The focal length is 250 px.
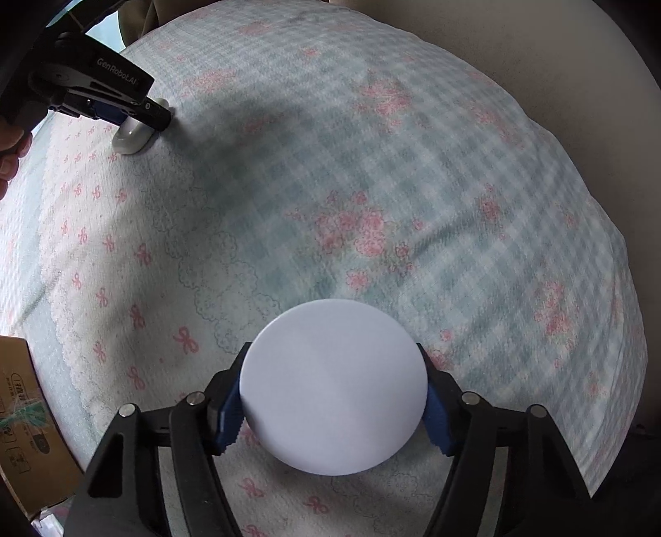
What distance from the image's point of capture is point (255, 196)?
4.99 inches

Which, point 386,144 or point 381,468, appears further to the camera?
point 386,144

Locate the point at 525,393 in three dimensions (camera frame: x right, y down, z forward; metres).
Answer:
(0.114, 0.064, 0.104)

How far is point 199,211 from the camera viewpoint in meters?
0.125

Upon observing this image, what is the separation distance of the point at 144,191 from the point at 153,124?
59mm

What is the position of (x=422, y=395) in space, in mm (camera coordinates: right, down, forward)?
(33, 40, 80)

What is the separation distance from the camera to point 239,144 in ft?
0.433

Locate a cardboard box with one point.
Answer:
(21,413)

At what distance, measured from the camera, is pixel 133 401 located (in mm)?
106

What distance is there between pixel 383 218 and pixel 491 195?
77 mm

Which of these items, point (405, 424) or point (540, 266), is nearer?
point (405, 424)

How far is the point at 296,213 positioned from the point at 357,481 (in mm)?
144

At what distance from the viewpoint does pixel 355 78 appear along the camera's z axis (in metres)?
0.143

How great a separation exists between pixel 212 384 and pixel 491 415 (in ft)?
0.323

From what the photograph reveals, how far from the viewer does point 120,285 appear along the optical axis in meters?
0.117

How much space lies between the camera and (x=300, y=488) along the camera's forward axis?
0.099 m

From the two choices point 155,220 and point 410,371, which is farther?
point 155,220

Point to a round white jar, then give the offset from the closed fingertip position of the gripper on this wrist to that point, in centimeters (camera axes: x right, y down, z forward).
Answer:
(333, 386), offset (0.0, -0.2, -4.9)

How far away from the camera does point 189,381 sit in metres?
0.110
